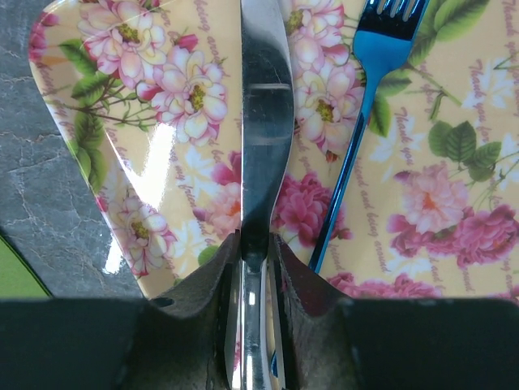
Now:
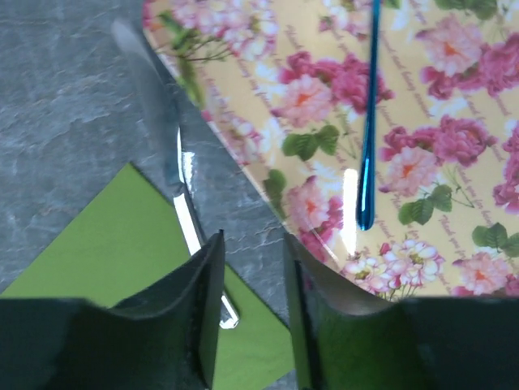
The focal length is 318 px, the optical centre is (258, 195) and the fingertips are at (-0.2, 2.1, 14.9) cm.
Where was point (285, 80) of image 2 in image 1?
[221, 180]
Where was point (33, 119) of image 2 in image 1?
out of view
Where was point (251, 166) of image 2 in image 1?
[150, 277]
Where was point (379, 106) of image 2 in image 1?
[330, 243]
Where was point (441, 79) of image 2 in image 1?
[410, 233]
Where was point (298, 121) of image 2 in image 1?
[226, 233]
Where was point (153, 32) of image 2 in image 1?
[43, 68]
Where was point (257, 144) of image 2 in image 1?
[168, 245]
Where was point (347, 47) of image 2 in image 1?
[310, 163]
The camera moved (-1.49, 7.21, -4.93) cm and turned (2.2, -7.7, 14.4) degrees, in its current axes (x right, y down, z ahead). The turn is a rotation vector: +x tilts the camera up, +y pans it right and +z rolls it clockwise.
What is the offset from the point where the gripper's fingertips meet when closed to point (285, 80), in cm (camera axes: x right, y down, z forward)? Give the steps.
In image 1: (221, 180)
Lens distortion: small
Corrected for the turn = (221, 180) rotated by (-2.2, 7.7, -14.4) degrees = (262, 196)
Disparity in y = 196 - 80 = 116 px
Pixels from centre = 196 - 195 = 1 px
Depth = (focal length · move down - pixels from centre · move ahead) / disparity = (318 · 7.21 - 1 · (-4.93)) / 116 = (2292.78 - (-4.93)) / 116 = 2297.71 / 116 = 19.8 cm
Right of the camera = (x - centre x) · depth / focal length = (285 - 258) · 19.8 / 318 = 1.7 cm
Down from the camera = (y - centre y) · depth / focal length = (80 - 195) · 19.8 / 318 = -7.2 cm
From the fingertips = (right, down, depth) - fingertips = (1.7, -7.2, 19.8) - (-0.2, 2.1, 14.9) = (1.9, -9.3, 4.9) cm
Between the fingers? no
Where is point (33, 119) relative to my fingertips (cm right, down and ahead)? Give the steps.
In image 1: out of view, so can't triangulate
Depth by eye ≈ 22.2 cm
Right of the camera ≈ -15.9 cm
Down from the camera ≈ -5.4 cm
From the fingertips = (right, down, depth) - fingertips = (-15.9, -5.4, 22.2) - (-0.2, 2.1, 14.9) = (-15.7, -7.5, 7.3) cm
Between the fingers? no
